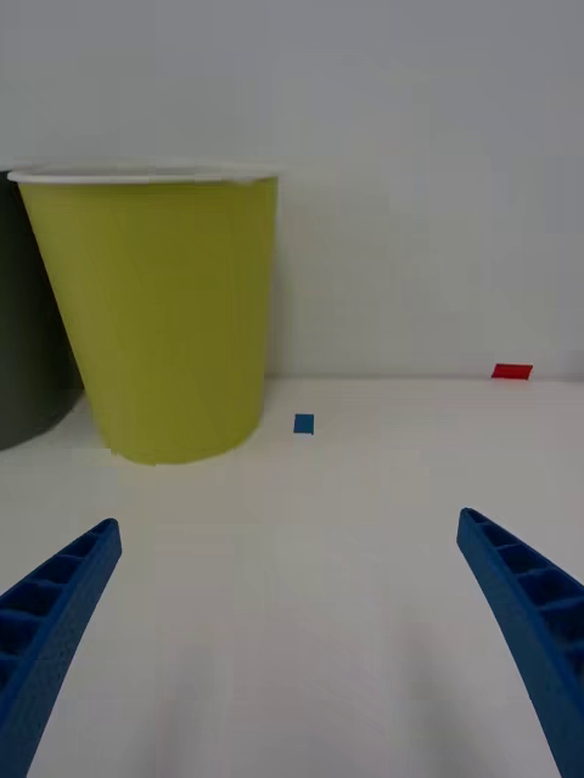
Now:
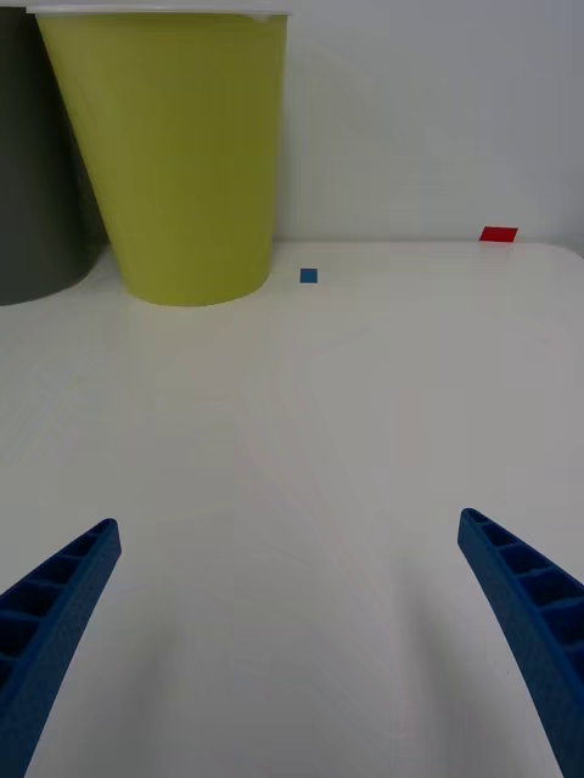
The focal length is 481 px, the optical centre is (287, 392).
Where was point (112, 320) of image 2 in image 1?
[80, 482]
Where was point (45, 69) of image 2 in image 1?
[30, 225]
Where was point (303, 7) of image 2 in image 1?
[300, 161]
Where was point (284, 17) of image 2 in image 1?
[274, 179]
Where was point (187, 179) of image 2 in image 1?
[167, 338]
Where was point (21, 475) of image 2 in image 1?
out of view
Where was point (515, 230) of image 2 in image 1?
[529, 367]
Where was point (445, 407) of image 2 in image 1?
[465, 625]
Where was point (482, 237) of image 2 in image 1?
[494, 375]
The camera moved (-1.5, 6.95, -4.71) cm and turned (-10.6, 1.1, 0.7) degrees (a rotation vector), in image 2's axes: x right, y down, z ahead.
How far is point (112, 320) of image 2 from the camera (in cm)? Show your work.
Match in image 1: (80, 482)
Lens distortion: small
Without the rotation = (80, 482) rotated by (10.6, -1.1, -0.7) degrees = (73, 395)
Shift in y = 395 - 320 = 75 px
Pixels from centre = 395 - 392 = 3 px
Depth = (focal length · move down - pixels from centre · move ahead) / shift = (481 · 6.95 - 3 · (-4.71)) / 75 = (3342.95 - (-14.13)) / 75 = 3357.08 / 75 = 44.8 cm
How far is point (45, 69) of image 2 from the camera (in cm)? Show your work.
Match in image 1: (30, 225)
Lens distortion: too large to triangulate
Depth ≈ 39.8 cm
